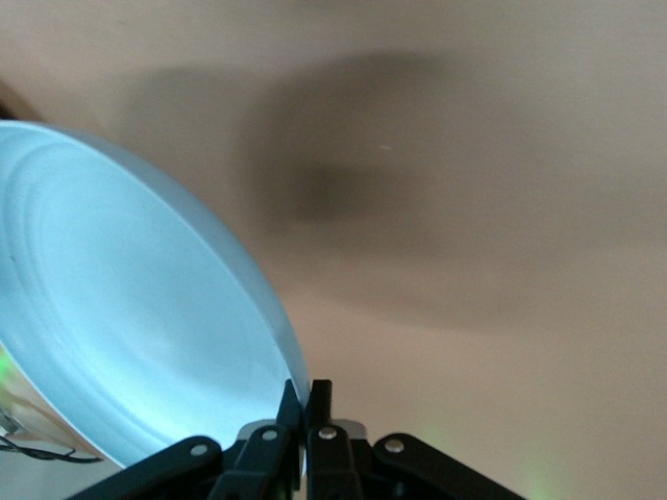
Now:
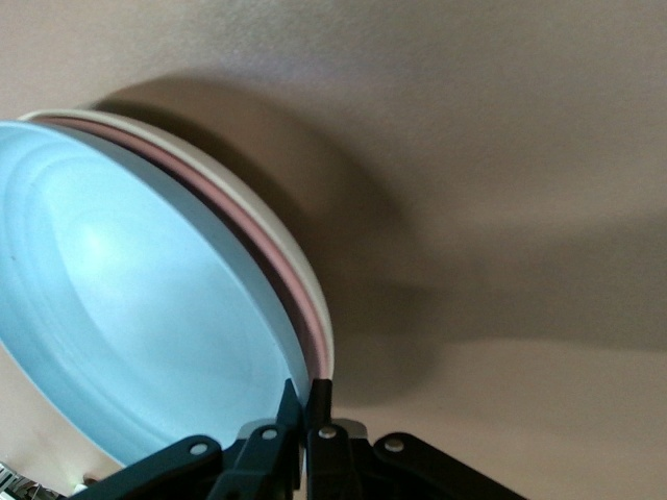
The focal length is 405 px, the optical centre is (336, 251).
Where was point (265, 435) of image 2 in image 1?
on the gripper
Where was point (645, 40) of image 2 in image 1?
[130, 65]
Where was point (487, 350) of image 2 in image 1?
hidden
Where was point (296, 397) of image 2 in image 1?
on the gripper
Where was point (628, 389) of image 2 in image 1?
hidden
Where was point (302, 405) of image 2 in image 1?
on the gripper
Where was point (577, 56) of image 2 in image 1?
[113, 66]
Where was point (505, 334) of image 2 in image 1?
hidden
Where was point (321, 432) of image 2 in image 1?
on the gripper
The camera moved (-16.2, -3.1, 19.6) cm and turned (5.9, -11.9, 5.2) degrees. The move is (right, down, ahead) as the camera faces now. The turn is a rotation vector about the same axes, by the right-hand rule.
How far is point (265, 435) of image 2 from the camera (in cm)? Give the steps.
Same point in image 1: it moves with the camera, so can't triangulate
Depth by eye ≈ 11.5 cm
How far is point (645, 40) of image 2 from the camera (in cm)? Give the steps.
Same point in image 1: (130, 65)
Lens distortion: small
Corrected for the turn = (130, 65) rotated by (-5.9, 11.9, -5.2) degrees = (220, 139)
Disparity in x = 220 − 645 = -425 px
Pixels from centre = 220 − 336 = -116 px
Depth = (focal length × move right − pixels from centre × move ahead) ÷ disparity = (405 × (-16.2) − (-116) × 19.6) ÷ (-425) = (-6561 − (-2273.6)) ÷ (-425) = -4287.4 ÷ (-425) = 10.1 cm
